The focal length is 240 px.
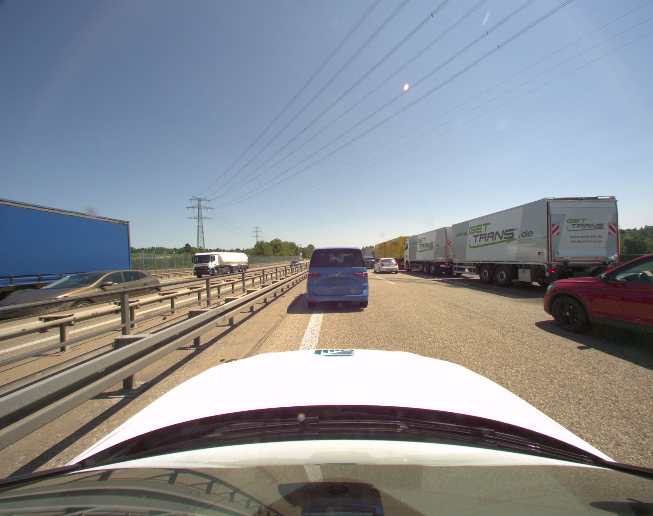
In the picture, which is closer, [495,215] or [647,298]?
[647,298]

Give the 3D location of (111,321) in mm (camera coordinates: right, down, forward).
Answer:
(-6178, 1798, 6884)

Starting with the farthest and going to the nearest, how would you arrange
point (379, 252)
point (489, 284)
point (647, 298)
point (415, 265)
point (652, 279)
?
point (379, 252) → point (415, 265) → point (489, 284) → point (652, 279) → point (647, 298)

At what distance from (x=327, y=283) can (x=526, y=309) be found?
564cm

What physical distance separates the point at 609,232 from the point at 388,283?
9172mm

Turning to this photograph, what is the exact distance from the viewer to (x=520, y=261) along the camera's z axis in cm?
1054

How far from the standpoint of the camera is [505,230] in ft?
37.7

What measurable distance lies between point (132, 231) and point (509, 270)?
19.2 meters

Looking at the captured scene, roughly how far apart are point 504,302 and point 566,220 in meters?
4.48

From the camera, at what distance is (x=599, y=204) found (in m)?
9.19

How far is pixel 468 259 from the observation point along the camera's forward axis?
48.2 feet

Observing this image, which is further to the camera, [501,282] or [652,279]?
[501,282]

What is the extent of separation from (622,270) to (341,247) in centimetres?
587

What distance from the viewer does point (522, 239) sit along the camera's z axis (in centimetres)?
1042

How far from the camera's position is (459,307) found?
286 inches

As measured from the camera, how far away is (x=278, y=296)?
366 inches

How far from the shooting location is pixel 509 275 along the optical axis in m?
11.4

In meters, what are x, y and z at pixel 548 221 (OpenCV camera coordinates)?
(8.02, -1.26, 9.03)

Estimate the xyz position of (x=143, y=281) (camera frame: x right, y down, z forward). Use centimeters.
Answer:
(-711, 93, 926)

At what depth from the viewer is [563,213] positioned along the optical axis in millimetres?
9193

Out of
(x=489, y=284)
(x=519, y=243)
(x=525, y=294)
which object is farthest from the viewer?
(x=489, y=284)

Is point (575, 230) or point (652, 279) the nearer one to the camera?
point (652, 279)

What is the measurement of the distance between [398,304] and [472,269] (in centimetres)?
1113
